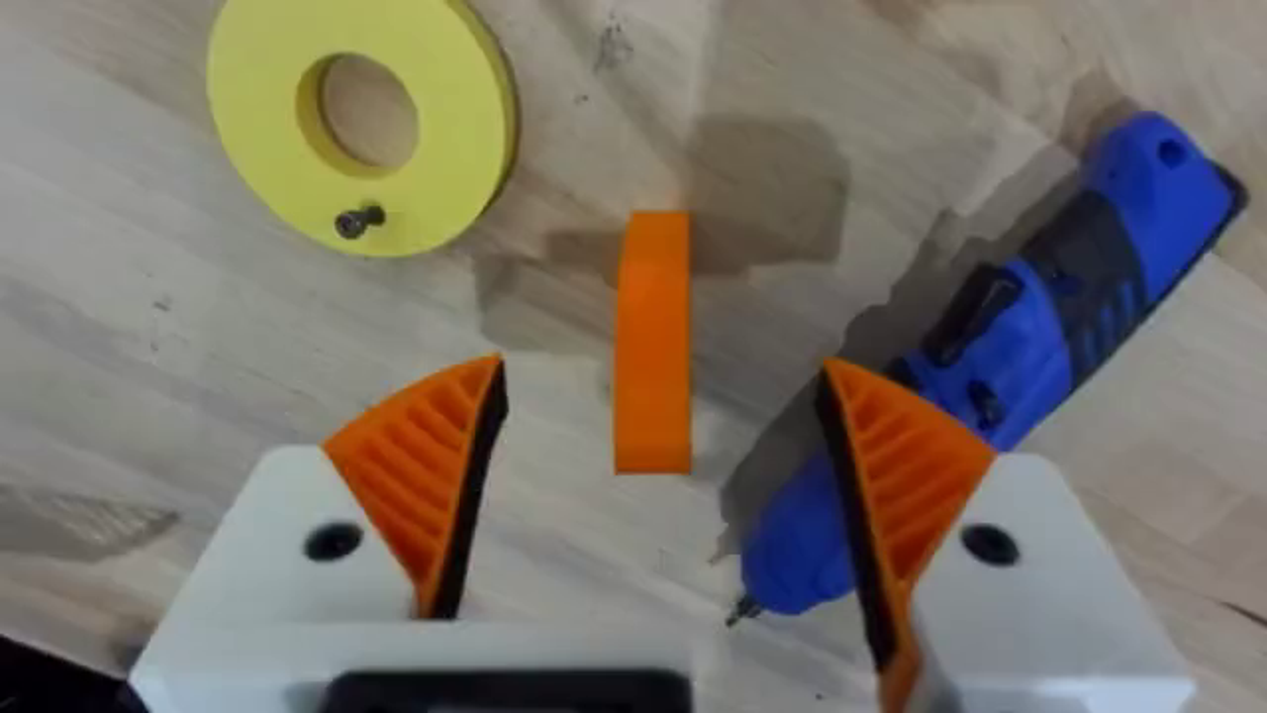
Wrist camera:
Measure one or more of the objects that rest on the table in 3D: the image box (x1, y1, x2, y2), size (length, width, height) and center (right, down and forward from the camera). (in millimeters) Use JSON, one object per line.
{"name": "orange rectangular block", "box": [614, 212, 691, 473], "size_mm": [41, 20, 89], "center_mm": [7, -11, 210]}

